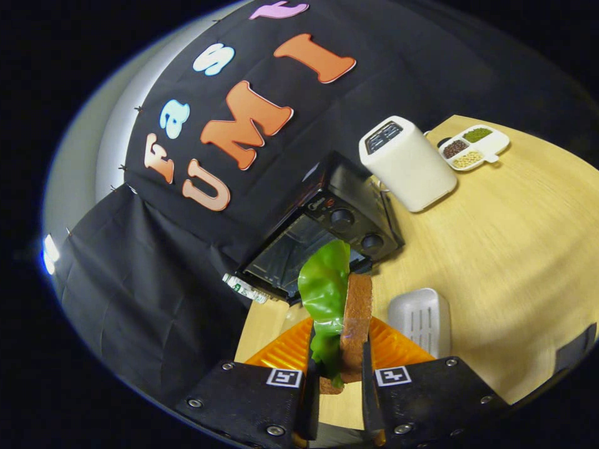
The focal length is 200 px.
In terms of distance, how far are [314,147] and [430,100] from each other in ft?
1.464

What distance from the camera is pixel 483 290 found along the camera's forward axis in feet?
0.508

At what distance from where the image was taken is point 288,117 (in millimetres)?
616

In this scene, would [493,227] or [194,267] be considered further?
[194,267]

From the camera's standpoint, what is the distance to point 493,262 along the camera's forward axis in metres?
0.162

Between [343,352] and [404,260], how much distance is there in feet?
0.860

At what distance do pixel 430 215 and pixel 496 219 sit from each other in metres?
0.129

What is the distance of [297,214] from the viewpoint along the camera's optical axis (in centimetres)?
30.2

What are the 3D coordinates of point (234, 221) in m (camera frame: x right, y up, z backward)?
(-0.336, 0.019, -1.022)

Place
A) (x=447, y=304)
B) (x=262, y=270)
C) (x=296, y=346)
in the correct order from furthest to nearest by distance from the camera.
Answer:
1. (x=262, y=270)
2. (x=447, y=304)
3. (x=296, y=346)

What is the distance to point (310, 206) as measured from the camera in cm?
28.8

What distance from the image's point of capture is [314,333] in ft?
0.345

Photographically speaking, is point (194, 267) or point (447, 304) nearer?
point (447, 304)

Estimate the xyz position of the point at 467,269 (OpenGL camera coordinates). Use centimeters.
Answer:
(21.4, -6.7, -19.2)

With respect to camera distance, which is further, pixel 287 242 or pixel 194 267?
pixel 194 267

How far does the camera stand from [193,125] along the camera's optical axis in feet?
2.284

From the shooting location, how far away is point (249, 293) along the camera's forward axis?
0.686 metres

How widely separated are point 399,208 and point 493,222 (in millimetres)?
214

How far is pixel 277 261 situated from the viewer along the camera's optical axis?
52.4 centimetres

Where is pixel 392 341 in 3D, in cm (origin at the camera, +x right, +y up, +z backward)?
(4.7, -7.3, -8.5)

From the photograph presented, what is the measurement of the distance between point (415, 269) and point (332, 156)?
11.90 inches

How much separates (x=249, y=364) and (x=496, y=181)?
0.395m

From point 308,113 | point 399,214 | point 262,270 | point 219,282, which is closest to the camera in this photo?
point 399,214
